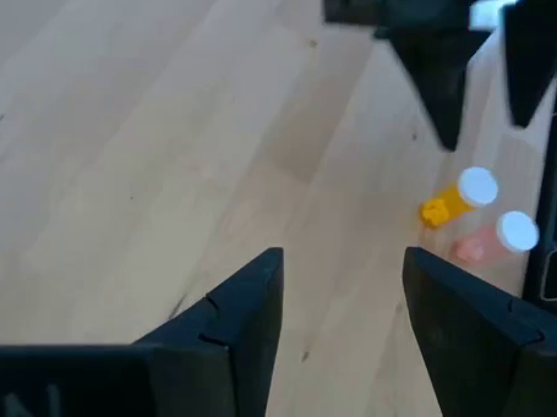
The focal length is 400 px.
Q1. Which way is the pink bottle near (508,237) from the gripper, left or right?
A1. The pink bottle near (508,237)? right.

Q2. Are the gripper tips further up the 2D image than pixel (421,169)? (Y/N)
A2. N.

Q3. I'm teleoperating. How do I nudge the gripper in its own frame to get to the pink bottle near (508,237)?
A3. The gripper should go 4.9 inches right, 2.2 inches down and 5.5 inches forward.

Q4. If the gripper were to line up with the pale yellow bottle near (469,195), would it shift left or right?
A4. Right, I think.

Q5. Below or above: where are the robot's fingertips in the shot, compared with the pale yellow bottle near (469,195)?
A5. The robot's fingertips appear below the pale yellow bottle near (469,195) in the shot.

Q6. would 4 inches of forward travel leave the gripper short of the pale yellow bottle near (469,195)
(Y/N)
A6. Y

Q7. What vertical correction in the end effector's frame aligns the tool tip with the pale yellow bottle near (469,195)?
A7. Move the gripper 1.2 inches down.

